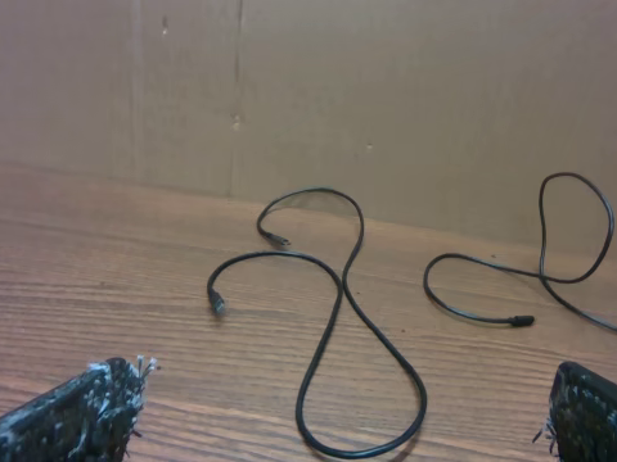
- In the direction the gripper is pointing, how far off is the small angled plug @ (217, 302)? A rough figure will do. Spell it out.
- Two hundred forty-three millimetres.
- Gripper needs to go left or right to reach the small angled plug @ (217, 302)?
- Left.
